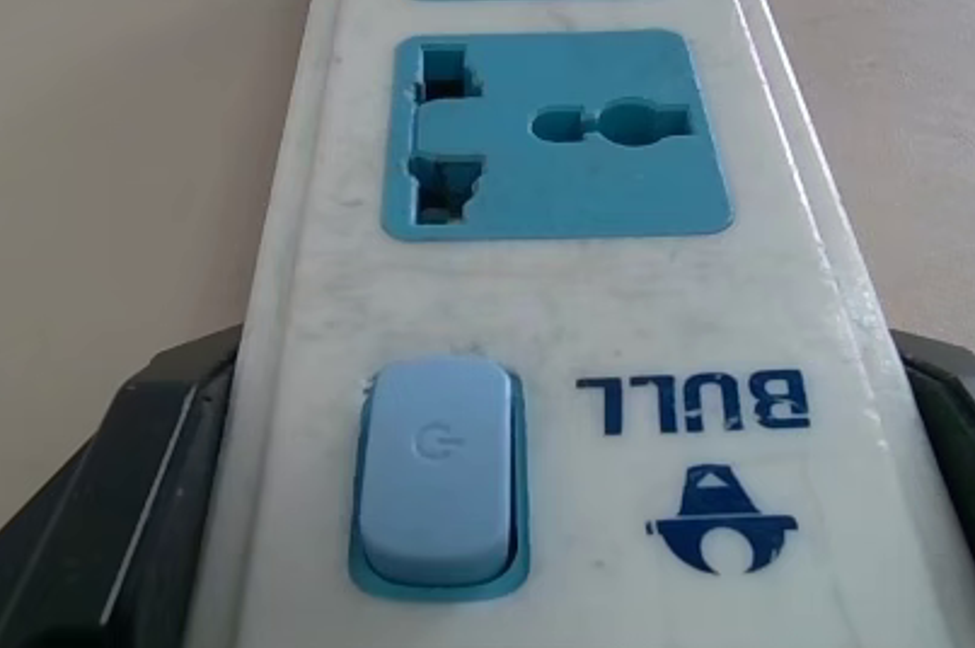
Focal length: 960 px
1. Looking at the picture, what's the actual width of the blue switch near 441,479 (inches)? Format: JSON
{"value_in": 0.5}
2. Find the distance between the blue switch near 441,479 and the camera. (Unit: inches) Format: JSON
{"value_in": 2.7}
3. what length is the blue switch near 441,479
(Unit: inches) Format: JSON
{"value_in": 0.7}
